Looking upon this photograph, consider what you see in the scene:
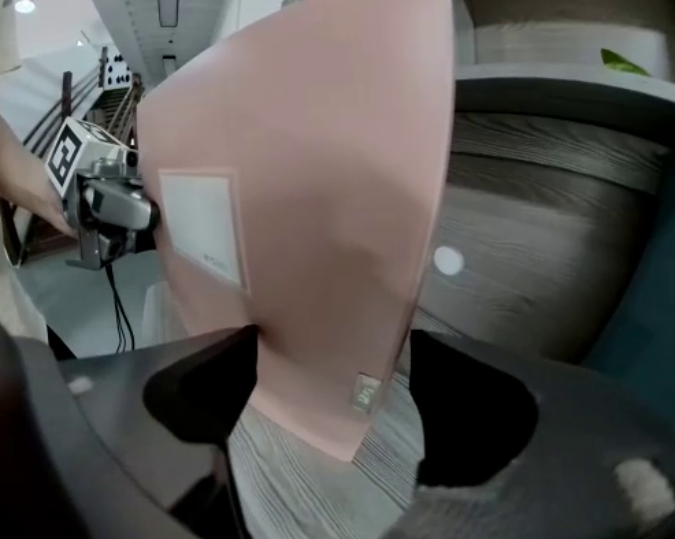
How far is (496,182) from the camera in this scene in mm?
210

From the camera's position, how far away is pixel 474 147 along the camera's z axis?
0.202 m

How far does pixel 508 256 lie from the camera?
232 mm

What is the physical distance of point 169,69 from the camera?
1.695 m

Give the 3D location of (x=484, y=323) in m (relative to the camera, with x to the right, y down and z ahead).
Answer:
(0.226, 0.092, 0.289)

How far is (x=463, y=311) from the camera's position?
12.33 inches

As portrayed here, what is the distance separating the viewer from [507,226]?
0.220 m

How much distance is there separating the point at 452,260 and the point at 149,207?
1.224 feet

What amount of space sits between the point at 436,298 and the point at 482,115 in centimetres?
28.9

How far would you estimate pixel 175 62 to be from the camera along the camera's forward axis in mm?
1621

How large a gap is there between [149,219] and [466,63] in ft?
1.182

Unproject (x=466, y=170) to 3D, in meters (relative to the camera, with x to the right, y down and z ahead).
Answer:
(0.177, -0.128, 0.233)

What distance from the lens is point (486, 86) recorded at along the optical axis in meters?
0.102

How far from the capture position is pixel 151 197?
123 mm

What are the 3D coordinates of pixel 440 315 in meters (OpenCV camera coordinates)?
(0.181, 0.086, 0.352)
